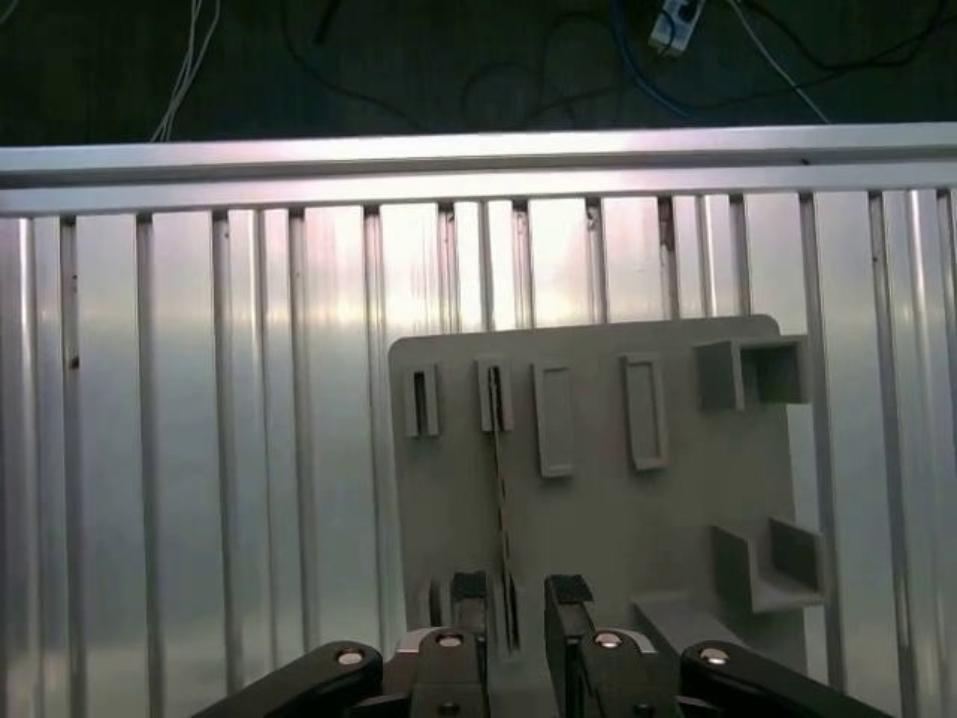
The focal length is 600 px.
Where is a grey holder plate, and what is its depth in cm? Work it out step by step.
Pixel: (643, 445)
Endpoints: (402, 531), (791, 501)
Size in the image = √((791 - 402)² + (531 - 501)²) = 390 px
Real size ≈ 20.4 cm
Distance = focal length × real size / size in the image = 600 × 20.4 / 390 = 31.4 cm
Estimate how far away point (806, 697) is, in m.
0.096
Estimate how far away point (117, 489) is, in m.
0.303
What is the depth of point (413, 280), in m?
0.315
